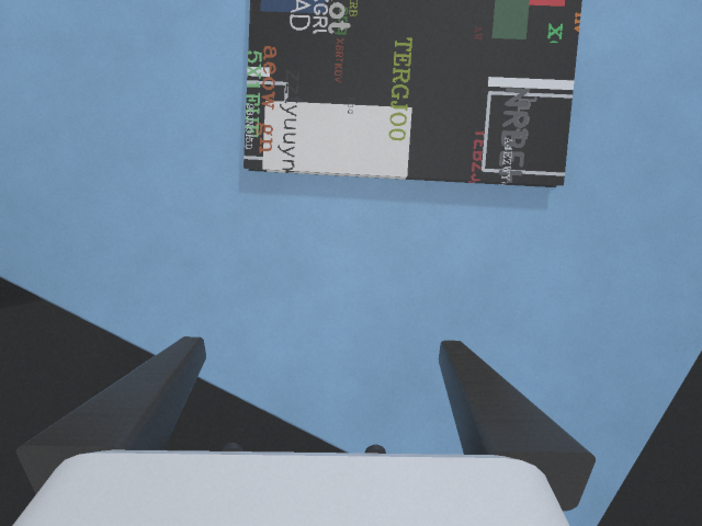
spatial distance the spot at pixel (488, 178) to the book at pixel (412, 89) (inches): 2.7
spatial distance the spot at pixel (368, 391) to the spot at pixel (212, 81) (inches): 8.7
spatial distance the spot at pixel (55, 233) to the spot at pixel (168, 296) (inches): 3.4
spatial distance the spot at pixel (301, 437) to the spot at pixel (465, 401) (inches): 37.2
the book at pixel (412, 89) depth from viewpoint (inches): 9.2
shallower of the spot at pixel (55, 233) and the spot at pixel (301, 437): spot at pixel (55, 233)
